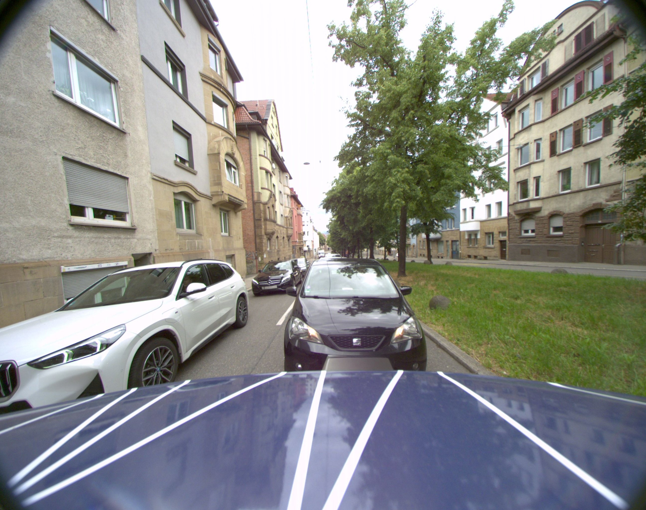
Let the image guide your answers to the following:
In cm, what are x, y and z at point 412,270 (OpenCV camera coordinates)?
(554, 81, 1433)

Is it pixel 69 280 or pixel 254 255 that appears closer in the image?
pixel 69 280

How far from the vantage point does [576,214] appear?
16710 mm

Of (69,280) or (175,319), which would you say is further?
(69,280)

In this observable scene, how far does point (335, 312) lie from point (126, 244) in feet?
26.7

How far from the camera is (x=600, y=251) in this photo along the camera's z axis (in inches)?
620

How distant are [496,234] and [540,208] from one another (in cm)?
560

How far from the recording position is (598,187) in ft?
50.2

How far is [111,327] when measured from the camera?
8.48 feet

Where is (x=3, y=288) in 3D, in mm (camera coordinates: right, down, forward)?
(-6440, 626, 4560)

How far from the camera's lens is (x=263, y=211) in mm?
22774

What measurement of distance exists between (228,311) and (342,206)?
1260cm

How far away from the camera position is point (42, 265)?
525 centimetres

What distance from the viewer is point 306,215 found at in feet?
237

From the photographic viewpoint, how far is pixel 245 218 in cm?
2230

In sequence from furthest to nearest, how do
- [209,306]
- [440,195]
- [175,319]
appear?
[440,195]
[209,306]
[175,319]

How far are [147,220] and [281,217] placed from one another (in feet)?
78.6

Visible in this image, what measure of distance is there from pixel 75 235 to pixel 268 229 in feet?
57.1

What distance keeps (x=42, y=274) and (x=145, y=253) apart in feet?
10.0

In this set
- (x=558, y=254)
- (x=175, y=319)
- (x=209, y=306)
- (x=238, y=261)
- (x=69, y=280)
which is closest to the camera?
(x=175, y=319)

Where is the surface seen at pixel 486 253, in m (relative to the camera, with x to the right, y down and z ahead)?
(19.12, -0.48, 26.82)

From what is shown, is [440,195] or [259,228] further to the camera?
[259,228]

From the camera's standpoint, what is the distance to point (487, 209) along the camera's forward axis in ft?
86.3
